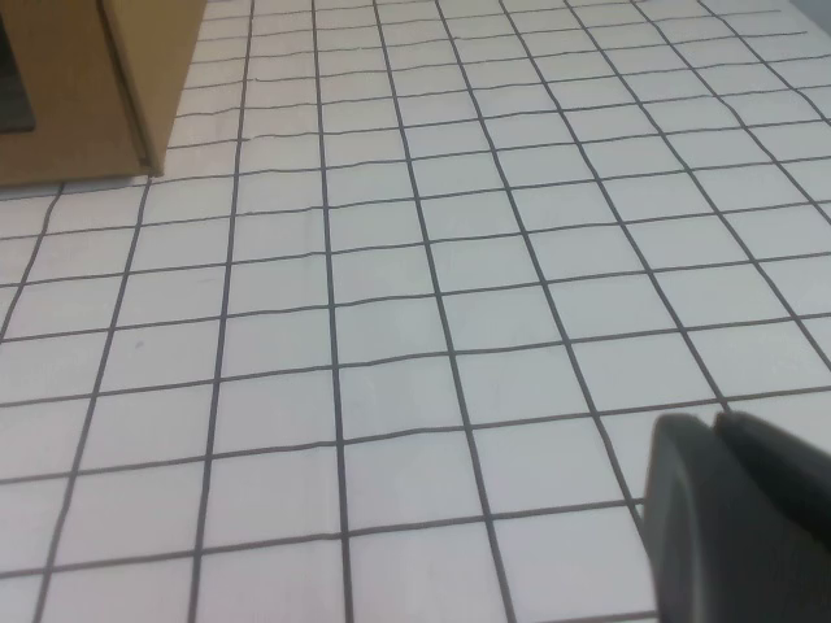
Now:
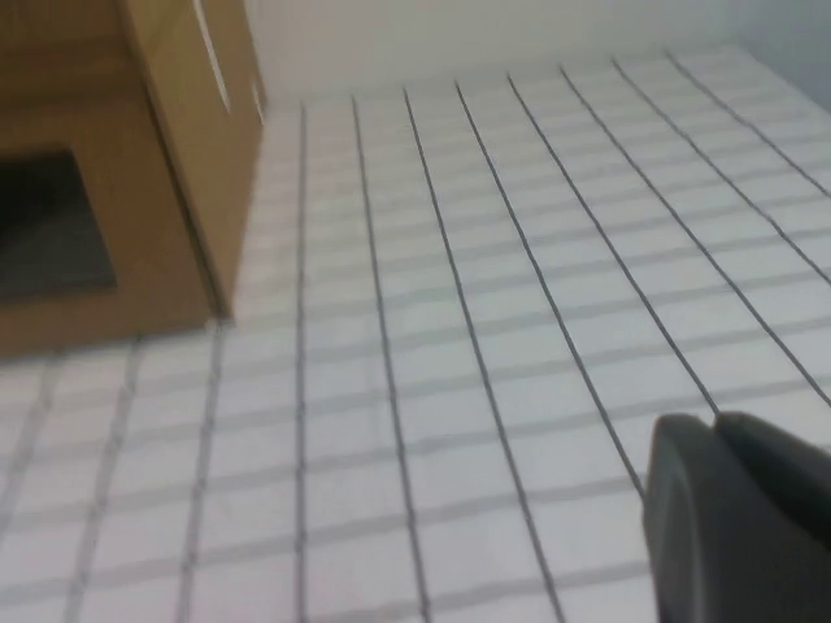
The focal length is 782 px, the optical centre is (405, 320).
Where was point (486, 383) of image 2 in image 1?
[430, 260]
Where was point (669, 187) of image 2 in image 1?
[635, 72]
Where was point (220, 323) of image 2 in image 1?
[149, 182]
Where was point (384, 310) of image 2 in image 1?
[329, 179]
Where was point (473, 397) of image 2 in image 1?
[416, 274]
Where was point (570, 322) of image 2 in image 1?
[522, 204]
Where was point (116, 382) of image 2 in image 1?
[33, 234]
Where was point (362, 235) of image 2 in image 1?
[310, 99]
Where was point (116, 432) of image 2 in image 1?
[31, 287]
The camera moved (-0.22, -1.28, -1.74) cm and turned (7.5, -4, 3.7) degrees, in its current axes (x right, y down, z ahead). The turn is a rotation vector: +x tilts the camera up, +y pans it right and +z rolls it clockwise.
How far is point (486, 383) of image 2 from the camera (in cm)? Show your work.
In image 1: (430, 260)
Lens distortion: small
With the camera's turn undone = (430, 260) rotated by (-7.5, 4, -3.7) degrees = (484, 359)
Parallax in y = 359 − 383 = -24 px
Pixels from centre = 359 − 320 = 39 px
Depth = (focal length × move down − pixels from centre × move ahead) ÷ parallax = (782 × (-1.28) − 39 × (-1.74)) ÷ (-24) = (-1000.96 − (-67.86)) ÷ (-24) = -933.1 ÷ (-24) = 38.9 cm
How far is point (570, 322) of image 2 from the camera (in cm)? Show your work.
In image 1: (522, 204)
Lens distortion: small
With the camera's turn undone = (522, 204) rotated by (-7.5, 4, -3.7) degrees = (572, 297)
Parallax in y = 297 − 322 = -25 px
Pixels from centre = 297 − 320 = -23 px
Depth = (focal length × move down − pixels from centre × move ahead) ÷ parallax = (782 × (-1.28) − (-23) × (-1.74)) ÷ (-25) = (-1000.96 − 40.02) ÷ (-25) = -1040.98 ÷ (-25) = 41.6 cm
